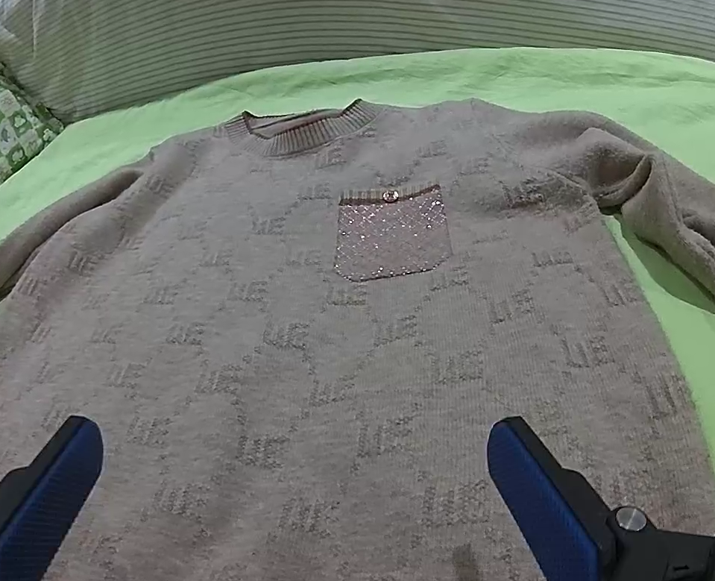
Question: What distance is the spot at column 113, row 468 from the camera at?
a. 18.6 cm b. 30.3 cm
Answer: a

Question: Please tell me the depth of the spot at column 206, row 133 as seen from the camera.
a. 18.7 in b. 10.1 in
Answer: a

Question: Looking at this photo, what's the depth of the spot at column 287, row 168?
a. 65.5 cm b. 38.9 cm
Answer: b

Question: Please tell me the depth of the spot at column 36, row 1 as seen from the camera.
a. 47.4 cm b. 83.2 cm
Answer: a

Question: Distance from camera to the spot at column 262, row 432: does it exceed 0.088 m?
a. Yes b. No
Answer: a

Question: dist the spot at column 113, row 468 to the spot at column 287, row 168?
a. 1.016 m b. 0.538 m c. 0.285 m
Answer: c

